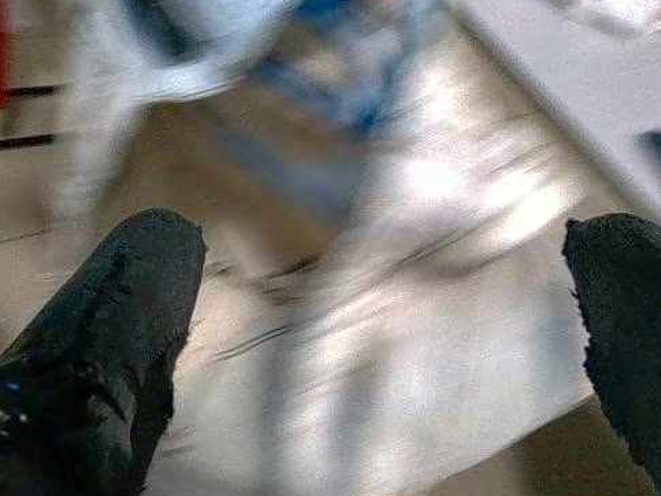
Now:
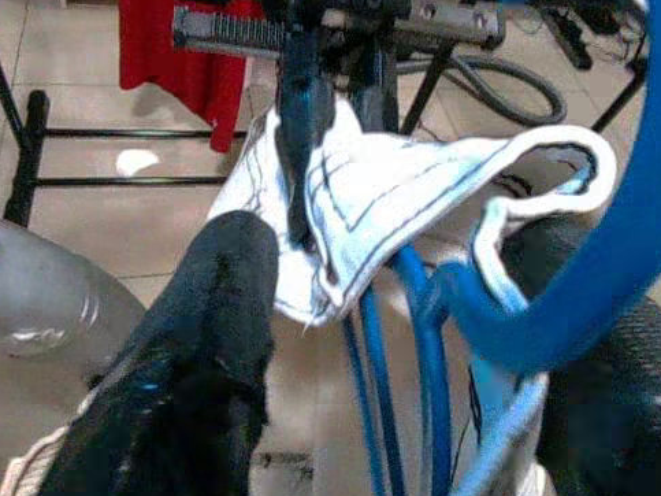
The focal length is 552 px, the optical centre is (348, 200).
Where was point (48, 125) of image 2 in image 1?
out of view
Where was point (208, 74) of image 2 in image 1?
out of view
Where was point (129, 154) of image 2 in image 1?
out of view
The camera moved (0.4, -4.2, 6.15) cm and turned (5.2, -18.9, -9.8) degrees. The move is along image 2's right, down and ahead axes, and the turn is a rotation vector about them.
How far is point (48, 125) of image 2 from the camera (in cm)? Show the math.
Match in image 1: out of view, so can't triangulate
Depth by eye: about 115.3 cm
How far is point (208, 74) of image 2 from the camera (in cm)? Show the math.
Match in image 1: out of view, so can't triangulate
Depth by eye: about 101.1 cm
